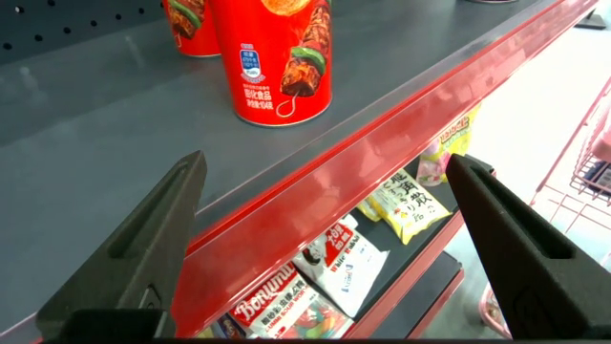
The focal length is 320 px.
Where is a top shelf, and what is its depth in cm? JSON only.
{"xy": [115, 134], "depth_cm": 20.1}
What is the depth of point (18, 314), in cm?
11.8
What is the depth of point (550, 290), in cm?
7.3
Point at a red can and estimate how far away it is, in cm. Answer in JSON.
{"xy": [277, 57], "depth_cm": 16.4}
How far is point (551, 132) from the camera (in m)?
1.603
